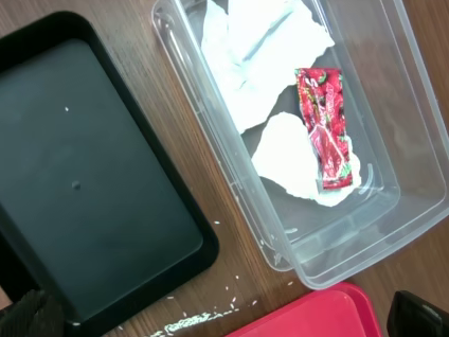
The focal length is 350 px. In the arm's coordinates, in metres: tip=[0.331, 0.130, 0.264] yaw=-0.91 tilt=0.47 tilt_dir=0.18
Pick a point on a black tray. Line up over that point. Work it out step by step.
Black tray: pixel (18, 128)
Where the gripper would land: (164, 207)
Error right in the picture ≈ -0.139 m
Error up in the picture ≈ 0.078 m
Picture right, in the arm's axes = (cos(yaw), sin(yaw)) = (cos(-0.91), sin(-0.91)) = (0.614, -0.790)
Picture up, in the arm's axes = (-sin(yaw), cos(yaw)) = (0.790, 0.614)
Move = error right × picture right + error up × picture up = -0.139 × (0.614, -0.790) + 0.078 × (0.790, 0.614) = (-0.024, 0.158) m
Goal = tip + move = (0.331, 0.130) + (-0.024, 0.158) = (0.307, 0.288) m
Length of the move = √((-0.024)² + 0.158²) = 0.160 m
Lined up to begin with (within 0.02 m)? 0.160 ≥ 0.02, so no
